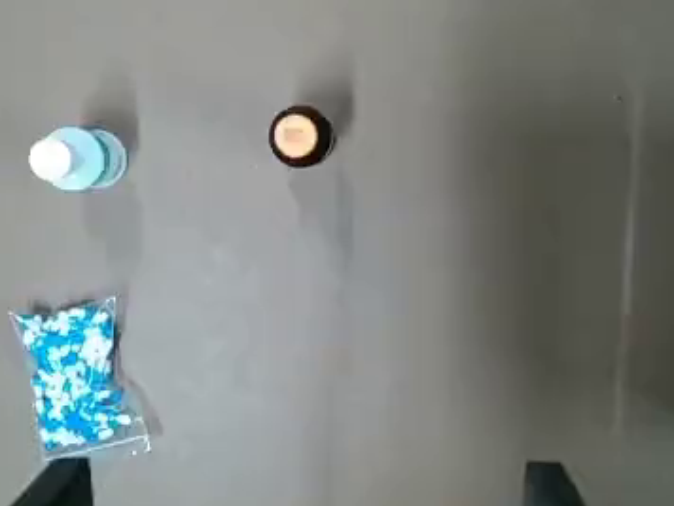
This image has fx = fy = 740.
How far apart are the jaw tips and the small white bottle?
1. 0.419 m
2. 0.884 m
1
